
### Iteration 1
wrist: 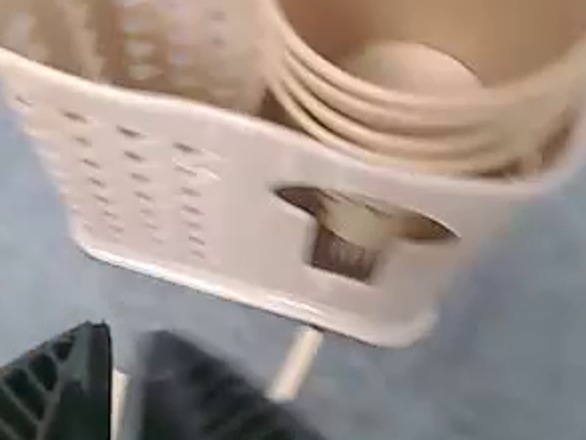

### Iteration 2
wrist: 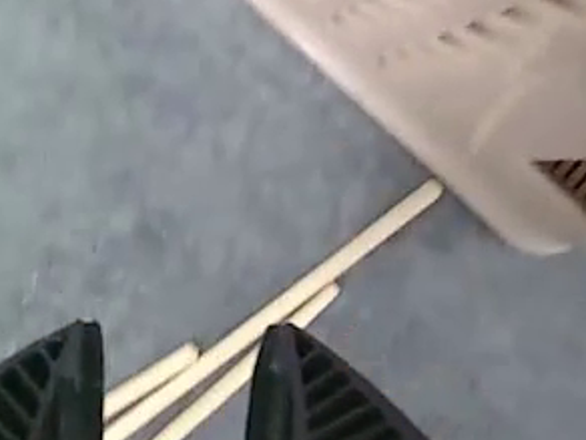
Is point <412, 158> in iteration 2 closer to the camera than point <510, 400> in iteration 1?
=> Yep
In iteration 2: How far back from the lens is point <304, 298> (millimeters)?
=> Approximately 277 millimetres
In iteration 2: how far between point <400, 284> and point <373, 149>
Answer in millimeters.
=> Approximately 42 millimetres
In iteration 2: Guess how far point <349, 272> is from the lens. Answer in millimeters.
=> Approximately 282 millimetres
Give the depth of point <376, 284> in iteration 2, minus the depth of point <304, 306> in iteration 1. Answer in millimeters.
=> -55 millimetres
